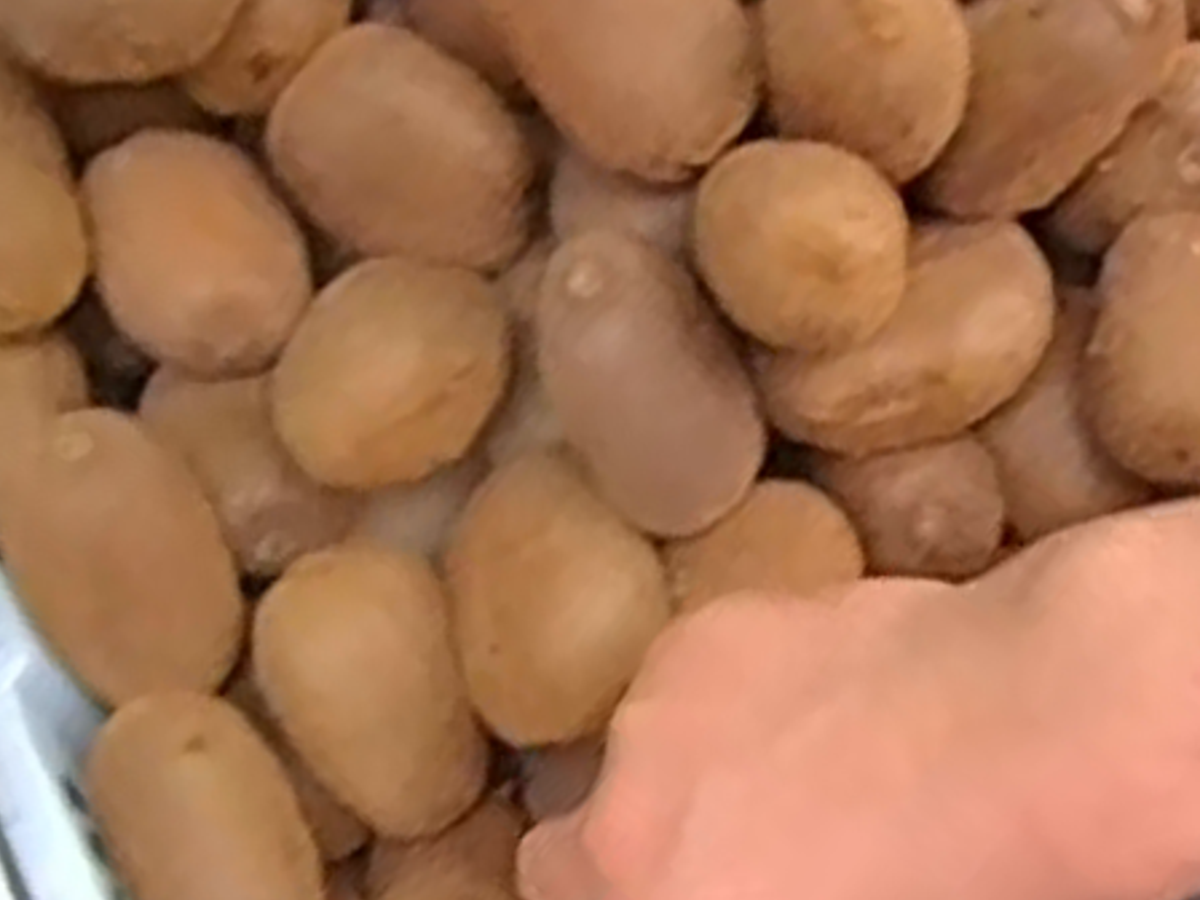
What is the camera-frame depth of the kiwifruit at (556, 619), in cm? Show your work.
Edges: (544, 452), (544, 750)
True size across the view: about 6.5 cm
Apparent size = 750 - 452 = 298 px
Focal length: about 1890 px
Depth = focal length * true size / apparent size = 1890 * 6.5 / 298 = 41.2 cm
